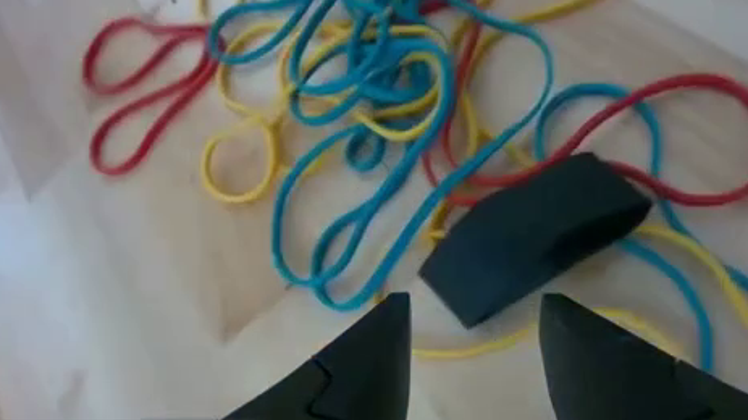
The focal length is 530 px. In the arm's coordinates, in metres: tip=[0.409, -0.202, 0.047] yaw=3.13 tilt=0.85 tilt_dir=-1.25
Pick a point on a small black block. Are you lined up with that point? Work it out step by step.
Small black block: pixel (538, 233)
Spot straight below the gripper: (506, 341)
Gap right in the image ≈ 0.014 m
Gap up in the image ≈ 0.018 m
Image right, in the arm's axes = (cos(yaw), sin(yaw)) = (cos(3.13), sin(3.13)) = (-1.000, 0.012)
Image up, in the arm's axes = (-sin(yaw), cos(yaw)) = (-0.012, -1.000)
Move = gap right · image right + gap up · image up = 0.014 · (-1.000, 0.012) + 0.018 · (-0.012, -1.000) = (-0.014, -0.018) m
Target = tip + move = (0.409, -0.202) + (-0.014, -0.018) = (0.395, -0.220) m
Length of the move = √((-0.014)² + (-0.018)²) = 0.023 m
Lined up (within 0.02 m)? 0.023 ≥ 0.02, so no
